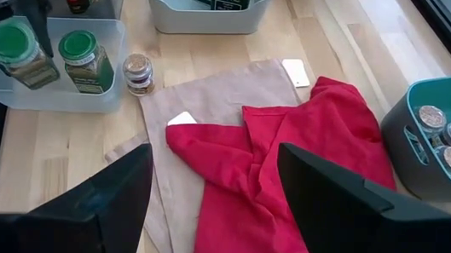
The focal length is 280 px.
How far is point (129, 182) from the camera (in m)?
0.07
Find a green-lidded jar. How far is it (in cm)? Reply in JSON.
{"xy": [89, 67], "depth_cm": 32.9}
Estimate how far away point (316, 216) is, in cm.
8.1
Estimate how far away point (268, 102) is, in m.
0.41
